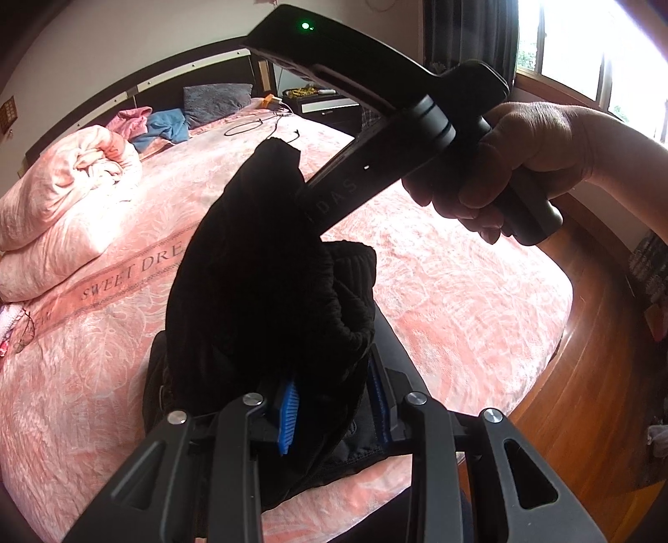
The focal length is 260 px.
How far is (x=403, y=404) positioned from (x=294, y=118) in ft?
4.279

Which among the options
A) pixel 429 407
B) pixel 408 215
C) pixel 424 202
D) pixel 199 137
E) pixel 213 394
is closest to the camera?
pixel 429 407

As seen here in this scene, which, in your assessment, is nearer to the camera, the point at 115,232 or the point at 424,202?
the point at 424,202

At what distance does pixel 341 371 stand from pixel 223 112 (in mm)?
1577

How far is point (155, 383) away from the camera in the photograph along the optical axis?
20.7 centimetres

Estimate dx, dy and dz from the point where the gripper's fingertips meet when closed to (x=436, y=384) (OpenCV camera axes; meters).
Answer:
(0.122, 0.085, 0.141)

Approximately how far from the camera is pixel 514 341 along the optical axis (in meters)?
0.297

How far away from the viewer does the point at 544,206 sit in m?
0.114

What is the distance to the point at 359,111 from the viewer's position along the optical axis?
1.601 meters

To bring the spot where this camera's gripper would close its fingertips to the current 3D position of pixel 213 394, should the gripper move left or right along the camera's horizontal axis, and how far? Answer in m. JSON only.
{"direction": "left", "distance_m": 0.065}

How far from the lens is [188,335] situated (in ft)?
0.380

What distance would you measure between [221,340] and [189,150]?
1.162 m

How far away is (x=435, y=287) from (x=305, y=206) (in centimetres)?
31.7

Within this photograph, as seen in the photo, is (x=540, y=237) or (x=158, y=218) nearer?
(x=540, y=237)

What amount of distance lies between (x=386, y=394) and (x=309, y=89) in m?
1.968

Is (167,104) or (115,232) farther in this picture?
(167,104)

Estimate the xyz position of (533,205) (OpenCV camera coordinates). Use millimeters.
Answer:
(123, -48, 117)

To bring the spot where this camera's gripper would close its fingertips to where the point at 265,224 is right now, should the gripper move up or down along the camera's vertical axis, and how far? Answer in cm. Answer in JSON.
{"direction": "up", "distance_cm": 5.9}

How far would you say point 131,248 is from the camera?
1.605 ft

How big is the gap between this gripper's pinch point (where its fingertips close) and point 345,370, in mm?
31

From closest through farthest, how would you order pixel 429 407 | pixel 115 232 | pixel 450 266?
pixel 429 407
pixel 450 266
pixel 115 232

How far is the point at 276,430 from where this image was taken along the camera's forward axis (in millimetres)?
68

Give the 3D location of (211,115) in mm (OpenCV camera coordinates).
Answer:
(-693, -959, 1106)

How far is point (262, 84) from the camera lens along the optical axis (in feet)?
4.413

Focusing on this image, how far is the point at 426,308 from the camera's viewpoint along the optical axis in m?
0.347

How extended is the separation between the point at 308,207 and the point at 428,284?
0.312 meters

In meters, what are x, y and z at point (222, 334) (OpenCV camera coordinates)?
(-0.055, 0.025, 0.116)
